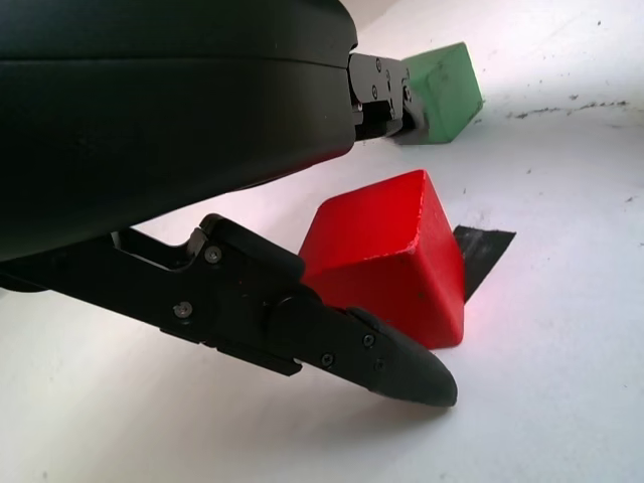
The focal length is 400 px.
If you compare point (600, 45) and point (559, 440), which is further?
point (600, 45)

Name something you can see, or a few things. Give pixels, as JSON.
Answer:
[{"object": "red block", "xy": [388, 253]}, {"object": "green block", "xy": [443, 91]}]

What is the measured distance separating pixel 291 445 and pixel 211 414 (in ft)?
0.135

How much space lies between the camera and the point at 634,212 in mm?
127

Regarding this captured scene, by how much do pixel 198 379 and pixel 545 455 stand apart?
0.421 ft

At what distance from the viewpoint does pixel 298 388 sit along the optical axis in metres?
0.140

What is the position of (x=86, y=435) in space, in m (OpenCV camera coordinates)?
(-0.107, 0.090, 0.178)

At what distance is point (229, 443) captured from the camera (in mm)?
139

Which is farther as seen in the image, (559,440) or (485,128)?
(485,128)

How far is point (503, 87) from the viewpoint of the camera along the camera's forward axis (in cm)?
22.6

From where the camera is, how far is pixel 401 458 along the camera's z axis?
0.353ft

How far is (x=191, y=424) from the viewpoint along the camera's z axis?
0.500 ft

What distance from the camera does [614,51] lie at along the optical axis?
0.198m

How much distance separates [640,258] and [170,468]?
171 millimetres

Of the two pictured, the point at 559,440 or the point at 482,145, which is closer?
the point at 559,440

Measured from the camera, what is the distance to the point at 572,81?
0.197 meters

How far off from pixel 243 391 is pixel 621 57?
0.233 m

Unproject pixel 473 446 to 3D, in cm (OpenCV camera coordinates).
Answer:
(3.9, 5.4, 10.1)
